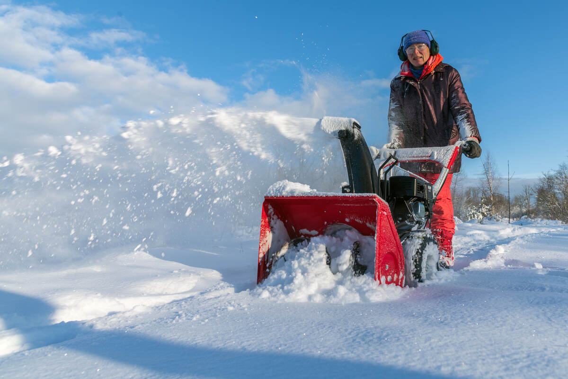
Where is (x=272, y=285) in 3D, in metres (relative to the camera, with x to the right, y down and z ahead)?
(-0.07, 0.64, 2.27)

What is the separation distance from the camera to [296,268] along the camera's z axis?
2.29 m

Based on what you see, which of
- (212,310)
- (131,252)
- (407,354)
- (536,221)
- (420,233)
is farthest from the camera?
(536,221)

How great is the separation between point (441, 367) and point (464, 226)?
998cm

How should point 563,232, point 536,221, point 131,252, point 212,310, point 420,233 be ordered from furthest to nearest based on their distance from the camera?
point 536,221 → point 563,232 → point 131,252 → point 420,233 → point 212,310

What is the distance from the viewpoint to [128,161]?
5488 mm

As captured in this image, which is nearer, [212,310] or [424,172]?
[212,310]

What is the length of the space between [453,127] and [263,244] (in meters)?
2.34

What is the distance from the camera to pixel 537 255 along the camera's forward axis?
3.82 m

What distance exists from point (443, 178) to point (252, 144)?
3.43 m

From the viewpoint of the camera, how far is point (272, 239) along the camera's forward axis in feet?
8.51

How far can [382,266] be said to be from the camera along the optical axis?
2.11 meters

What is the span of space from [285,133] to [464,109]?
2.00 meters

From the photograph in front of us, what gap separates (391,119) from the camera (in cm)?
370

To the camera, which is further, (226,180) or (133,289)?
(226,180)

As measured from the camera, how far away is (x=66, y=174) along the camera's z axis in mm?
5055

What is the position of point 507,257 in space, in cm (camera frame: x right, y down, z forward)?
(246, 75, 378)

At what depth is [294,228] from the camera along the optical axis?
2.74 metres

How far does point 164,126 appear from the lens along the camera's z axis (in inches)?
227

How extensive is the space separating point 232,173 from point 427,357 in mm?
5028

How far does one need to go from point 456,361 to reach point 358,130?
1.74 metres

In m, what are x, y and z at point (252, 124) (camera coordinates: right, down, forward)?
(-0.48, -1.00, 5.27)

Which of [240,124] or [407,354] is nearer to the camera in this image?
[407,354]
